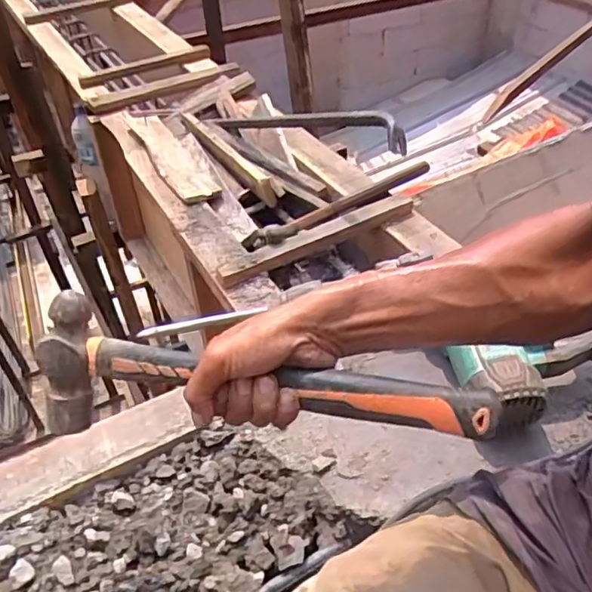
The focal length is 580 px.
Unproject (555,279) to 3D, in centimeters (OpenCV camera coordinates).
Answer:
(18.6, -1.2, 41.5)

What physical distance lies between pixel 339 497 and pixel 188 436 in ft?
0.576

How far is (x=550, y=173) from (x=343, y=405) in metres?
0.907

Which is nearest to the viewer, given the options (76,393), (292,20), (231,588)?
(76,393)

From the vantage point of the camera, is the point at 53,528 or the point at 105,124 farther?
the point at 105,124

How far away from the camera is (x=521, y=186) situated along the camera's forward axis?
111.8 centimetres

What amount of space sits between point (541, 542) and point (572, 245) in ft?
0.668

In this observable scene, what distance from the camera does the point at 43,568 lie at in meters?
0.547

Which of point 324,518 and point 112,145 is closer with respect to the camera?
point 324,518

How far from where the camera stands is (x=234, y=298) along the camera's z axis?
0.793m

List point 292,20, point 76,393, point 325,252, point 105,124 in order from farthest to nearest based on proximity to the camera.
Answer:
point 292,20 → point 105,124 → point 325,252 → point 76,393

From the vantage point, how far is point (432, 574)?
0.395m

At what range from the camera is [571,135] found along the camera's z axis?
1.177m

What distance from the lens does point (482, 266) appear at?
42.5 centimetres

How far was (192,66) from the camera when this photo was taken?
1342 mm

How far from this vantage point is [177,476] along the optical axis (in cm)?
60.8

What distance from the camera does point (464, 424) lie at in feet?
1.381

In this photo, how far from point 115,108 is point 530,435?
102.9 centimetres

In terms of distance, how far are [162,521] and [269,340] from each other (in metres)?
0.276

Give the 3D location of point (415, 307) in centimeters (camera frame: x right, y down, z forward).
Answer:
(8.9, 0.9, 43.3)

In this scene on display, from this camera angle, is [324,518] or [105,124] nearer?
[324,518]

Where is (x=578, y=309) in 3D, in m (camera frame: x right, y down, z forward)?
(0.205, 0.010, 0.420)

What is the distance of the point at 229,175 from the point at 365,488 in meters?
0.607
